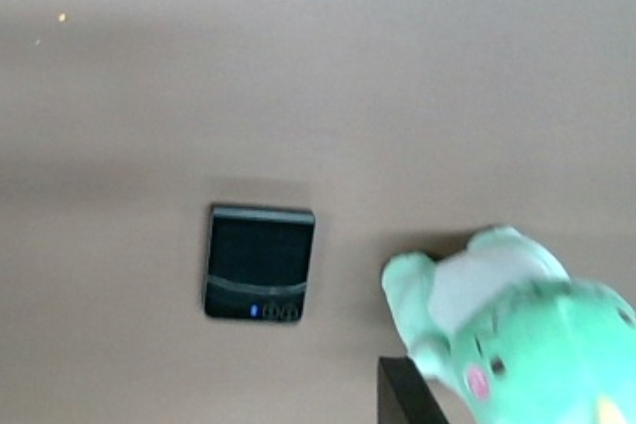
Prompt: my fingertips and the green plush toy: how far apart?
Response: 0.230 metres

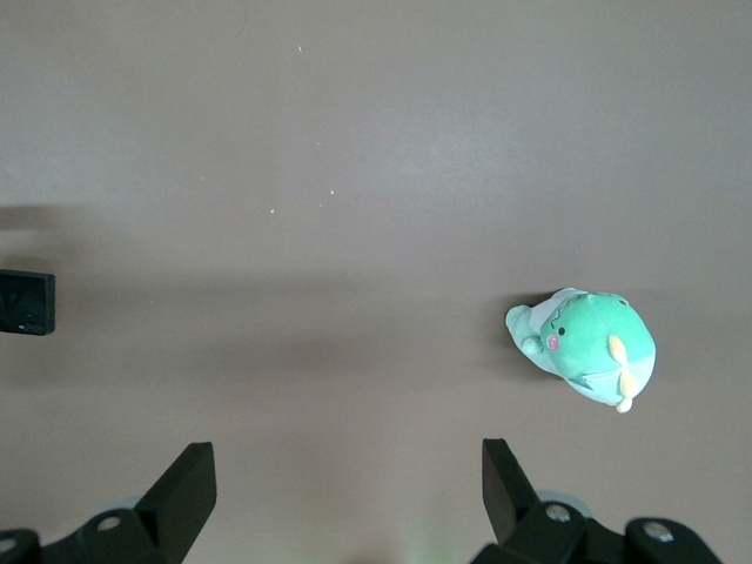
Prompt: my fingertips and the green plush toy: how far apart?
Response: 0.347 metres

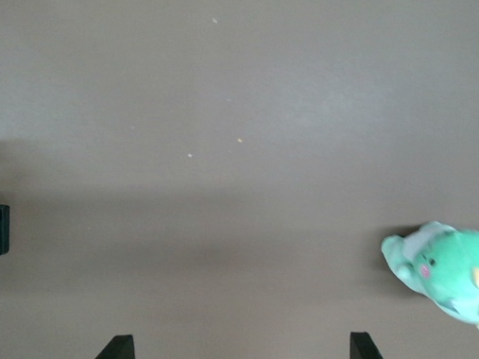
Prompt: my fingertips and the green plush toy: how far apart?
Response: 0.344 metres

